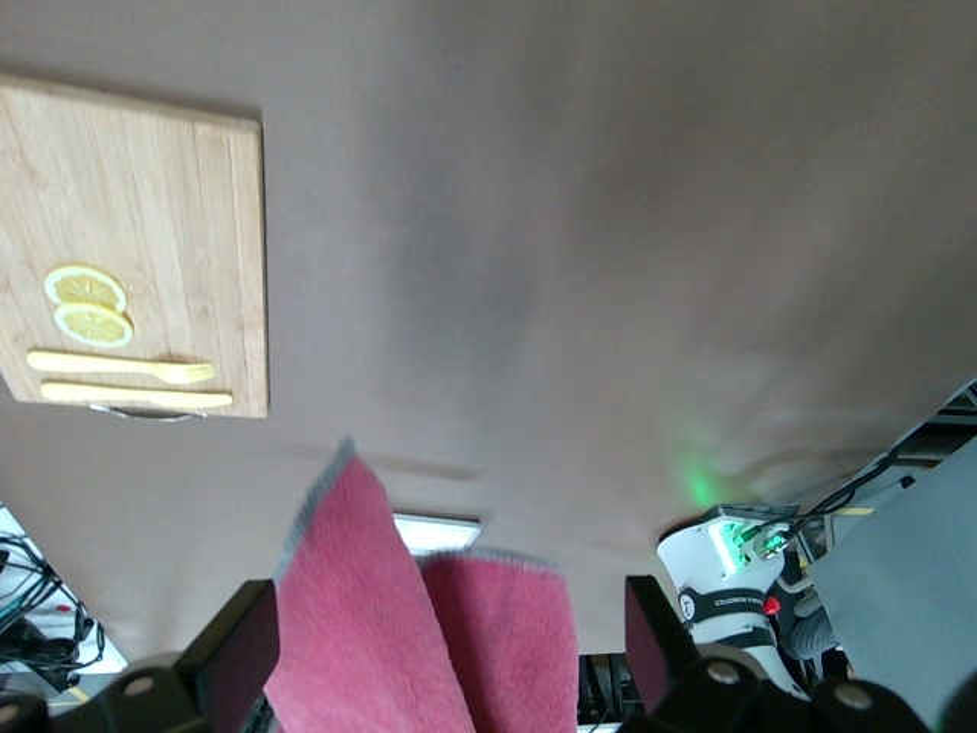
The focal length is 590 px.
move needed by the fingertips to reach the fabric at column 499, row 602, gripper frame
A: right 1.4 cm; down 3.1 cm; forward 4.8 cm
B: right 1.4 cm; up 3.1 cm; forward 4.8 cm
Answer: A
